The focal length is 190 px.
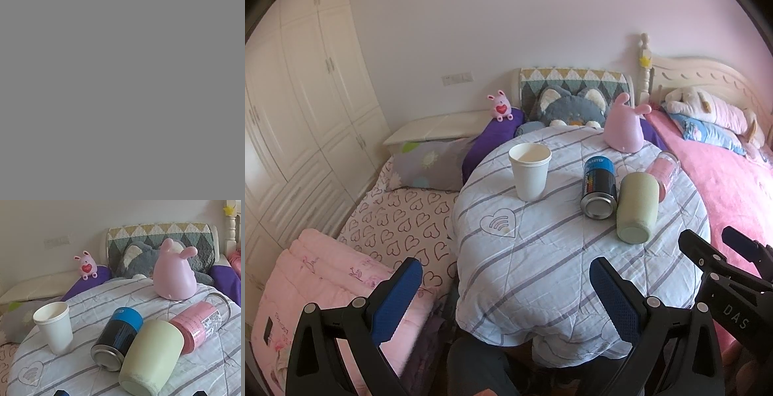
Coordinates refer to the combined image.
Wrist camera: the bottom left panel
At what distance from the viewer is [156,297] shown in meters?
0.497

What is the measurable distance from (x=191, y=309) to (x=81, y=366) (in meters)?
0.224

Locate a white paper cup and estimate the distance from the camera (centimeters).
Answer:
[54,330], 33.7 centimeters

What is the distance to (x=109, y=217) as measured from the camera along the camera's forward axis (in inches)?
51.55

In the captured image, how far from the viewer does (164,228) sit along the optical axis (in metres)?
1.143

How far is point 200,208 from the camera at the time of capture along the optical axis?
3.605ft

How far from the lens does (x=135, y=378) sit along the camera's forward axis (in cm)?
22.7

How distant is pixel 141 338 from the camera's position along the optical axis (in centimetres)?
27.9

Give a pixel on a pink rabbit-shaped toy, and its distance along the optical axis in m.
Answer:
[175, 277], 0.446 m

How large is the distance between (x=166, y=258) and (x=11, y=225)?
167.9 centimetres

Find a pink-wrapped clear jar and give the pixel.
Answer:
(198, 327)

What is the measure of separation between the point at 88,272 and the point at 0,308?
109.2cm

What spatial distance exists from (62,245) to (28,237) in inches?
14.79

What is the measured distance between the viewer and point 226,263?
1.022 meters

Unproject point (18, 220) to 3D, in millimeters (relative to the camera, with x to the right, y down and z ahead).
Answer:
(-922, -764, 1484)

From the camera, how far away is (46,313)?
0.371 metres

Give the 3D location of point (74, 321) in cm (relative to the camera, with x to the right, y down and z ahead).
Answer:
(-11.4, 5.7, 46.6)

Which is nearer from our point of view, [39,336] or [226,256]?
[39,336]

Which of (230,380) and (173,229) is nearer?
(230,380)

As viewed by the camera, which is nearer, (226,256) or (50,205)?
(226,256)
